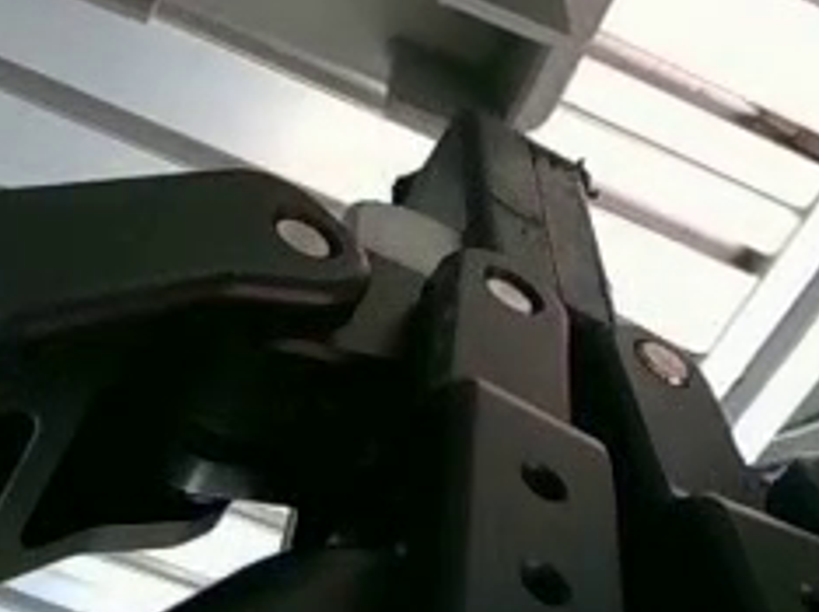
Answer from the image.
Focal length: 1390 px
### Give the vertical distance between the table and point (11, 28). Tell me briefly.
Its height is 0.0 in.

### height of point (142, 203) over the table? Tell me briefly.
Its height is 10.2 in.

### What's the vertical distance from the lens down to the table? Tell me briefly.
It's 13.8 in up.

